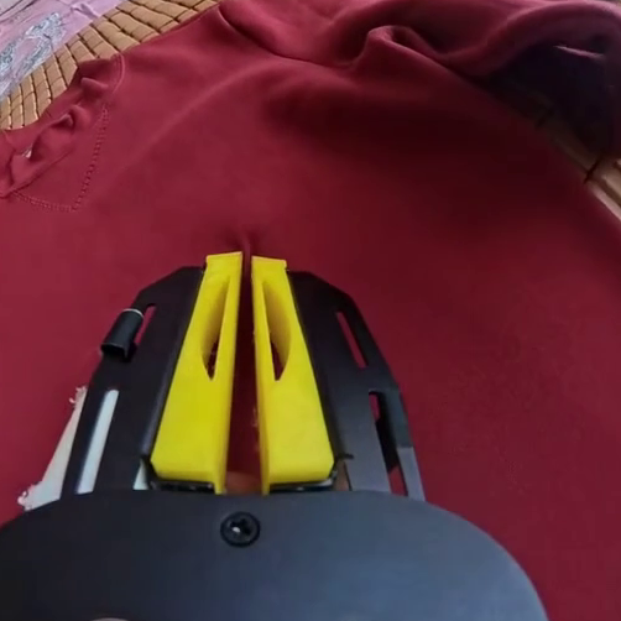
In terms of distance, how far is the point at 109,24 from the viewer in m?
0.334

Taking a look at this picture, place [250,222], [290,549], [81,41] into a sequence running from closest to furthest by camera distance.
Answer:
1. [290,549]
2. [250,222]
3. [81,41]

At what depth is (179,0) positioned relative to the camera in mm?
311

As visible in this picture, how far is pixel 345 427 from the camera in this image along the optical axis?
0.074 meters

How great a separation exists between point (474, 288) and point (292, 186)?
0.108m

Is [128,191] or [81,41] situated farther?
[81,41]

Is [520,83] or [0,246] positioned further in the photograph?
[0,246]

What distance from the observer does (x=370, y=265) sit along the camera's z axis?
163 millimetres

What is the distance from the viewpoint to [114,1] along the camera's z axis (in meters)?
0.370

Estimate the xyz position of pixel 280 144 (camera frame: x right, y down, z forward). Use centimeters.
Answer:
(-1.6, -9.9, 19.2)

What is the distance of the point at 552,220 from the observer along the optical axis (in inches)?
5.90

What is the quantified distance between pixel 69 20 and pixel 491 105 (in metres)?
0.741

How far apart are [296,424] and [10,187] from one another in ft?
1.166

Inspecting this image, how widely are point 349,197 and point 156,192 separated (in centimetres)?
12.6

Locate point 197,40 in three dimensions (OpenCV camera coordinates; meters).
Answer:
(-0.095, -0.241, 0.237)

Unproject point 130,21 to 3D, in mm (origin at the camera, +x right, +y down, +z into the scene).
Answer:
(-237, -391, 321)

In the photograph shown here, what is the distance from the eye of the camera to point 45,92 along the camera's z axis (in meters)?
0.310

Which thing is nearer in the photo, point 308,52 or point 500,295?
point 500,295

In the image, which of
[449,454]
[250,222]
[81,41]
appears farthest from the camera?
[81,41]

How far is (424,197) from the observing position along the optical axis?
0.542 ft

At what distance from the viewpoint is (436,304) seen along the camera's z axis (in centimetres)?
15.3

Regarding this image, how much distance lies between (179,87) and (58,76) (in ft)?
0.939

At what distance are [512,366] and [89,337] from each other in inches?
8.72
